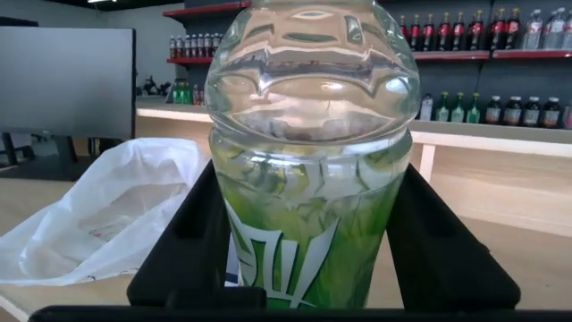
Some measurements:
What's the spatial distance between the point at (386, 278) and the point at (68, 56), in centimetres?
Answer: 94.6
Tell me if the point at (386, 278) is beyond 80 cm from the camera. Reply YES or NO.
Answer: NO.
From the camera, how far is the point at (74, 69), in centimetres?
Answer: 80.6
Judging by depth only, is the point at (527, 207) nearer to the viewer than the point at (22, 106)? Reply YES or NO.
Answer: YES.
